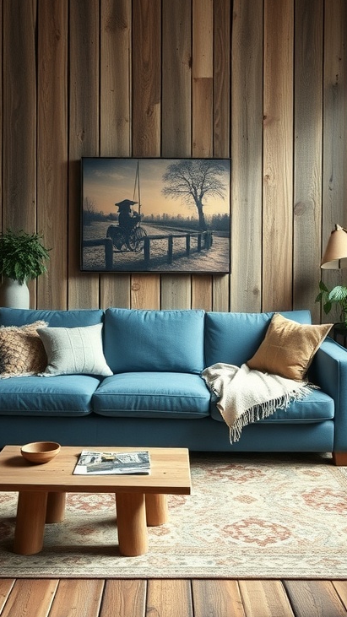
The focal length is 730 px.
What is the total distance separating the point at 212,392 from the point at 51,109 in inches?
91.8

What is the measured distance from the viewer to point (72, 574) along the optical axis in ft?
9.09

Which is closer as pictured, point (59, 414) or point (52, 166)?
point (59, 414)

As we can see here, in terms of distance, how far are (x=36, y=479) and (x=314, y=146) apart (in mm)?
3287

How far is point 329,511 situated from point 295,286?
2037mm

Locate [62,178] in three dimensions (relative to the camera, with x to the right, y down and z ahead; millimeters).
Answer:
(-778, -915, 5119)

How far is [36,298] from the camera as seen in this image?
17.0 feet

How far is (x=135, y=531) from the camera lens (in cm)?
292

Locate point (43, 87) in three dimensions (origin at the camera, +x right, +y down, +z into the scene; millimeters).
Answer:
(-909, -1546, 5069)

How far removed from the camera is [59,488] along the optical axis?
278 centimetres

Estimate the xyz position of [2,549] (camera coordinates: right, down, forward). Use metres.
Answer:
(-0.69, 0.98, 2.98)

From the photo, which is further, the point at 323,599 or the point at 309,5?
the point at 309,5

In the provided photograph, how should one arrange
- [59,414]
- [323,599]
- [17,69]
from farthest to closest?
1. [17,69]
2. [59,414]
3. [323,599]

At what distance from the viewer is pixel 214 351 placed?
15.7ft

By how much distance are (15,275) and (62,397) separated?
1.10m

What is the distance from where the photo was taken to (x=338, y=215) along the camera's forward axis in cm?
517

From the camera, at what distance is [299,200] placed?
5.14 metres

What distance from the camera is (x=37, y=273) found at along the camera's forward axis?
4866 millimetres

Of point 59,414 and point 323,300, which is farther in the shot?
point 323,300

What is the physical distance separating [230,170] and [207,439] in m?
1.96

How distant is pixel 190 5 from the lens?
504 cm

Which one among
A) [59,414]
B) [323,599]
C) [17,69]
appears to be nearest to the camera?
[323,599]

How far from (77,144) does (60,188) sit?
0.33 metres
